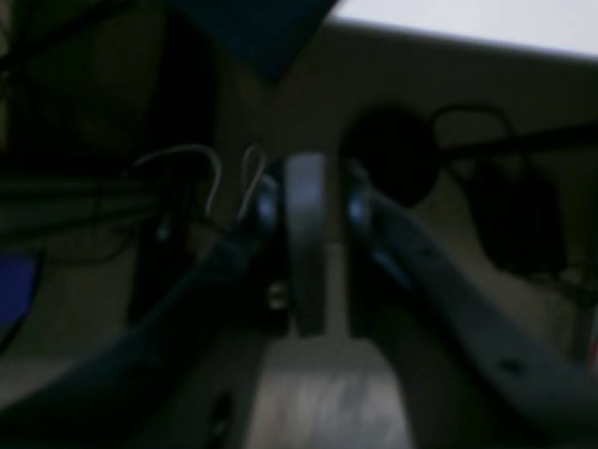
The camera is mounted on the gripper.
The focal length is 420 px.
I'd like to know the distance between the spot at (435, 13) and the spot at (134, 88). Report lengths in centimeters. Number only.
74.8
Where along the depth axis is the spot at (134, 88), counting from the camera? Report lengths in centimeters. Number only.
81.8
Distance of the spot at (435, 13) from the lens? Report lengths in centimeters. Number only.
18.7
